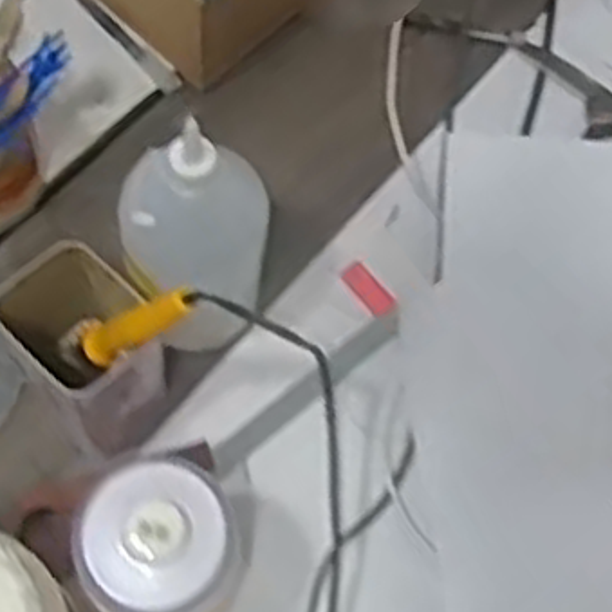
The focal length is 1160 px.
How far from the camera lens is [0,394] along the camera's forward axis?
0.685 metres

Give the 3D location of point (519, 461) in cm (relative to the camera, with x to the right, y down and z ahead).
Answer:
(12.2, 8.8, 68.7)

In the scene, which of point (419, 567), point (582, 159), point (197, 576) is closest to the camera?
point (197, 576)

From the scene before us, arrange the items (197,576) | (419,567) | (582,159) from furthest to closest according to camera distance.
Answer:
(582,159) > (419,567) > (197,576)

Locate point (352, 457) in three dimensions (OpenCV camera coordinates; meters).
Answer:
(0.027, 0.087, 0.692)

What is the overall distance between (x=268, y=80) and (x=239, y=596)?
1.148 feet

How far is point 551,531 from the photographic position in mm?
677

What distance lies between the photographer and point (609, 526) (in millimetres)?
680

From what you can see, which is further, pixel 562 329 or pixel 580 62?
pixel 580 62

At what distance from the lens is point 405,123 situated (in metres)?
0.767

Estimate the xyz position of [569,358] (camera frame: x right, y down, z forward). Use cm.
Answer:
(15.7, 3.0, 70.5)

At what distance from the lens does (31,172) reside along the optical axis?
719mm

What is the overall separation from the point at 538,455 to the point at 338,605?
144 millimetres

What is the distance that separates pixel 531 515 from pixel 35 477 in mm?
283

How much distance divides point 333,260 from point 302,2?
0.573ft

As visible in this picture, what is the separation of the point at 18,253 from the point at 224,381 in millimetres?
158

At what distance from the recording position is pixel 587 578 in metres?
0.670

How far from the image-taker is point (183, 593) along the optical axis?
54.1 cm

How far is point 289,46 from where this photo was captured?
80.6cm

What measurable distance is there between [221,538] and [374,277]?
236 mm

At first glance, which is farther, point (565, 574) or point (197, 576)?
point (565, 574)

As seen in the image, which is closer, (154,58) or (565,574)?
(565,574)

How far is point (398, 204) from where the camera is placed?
2.449ft
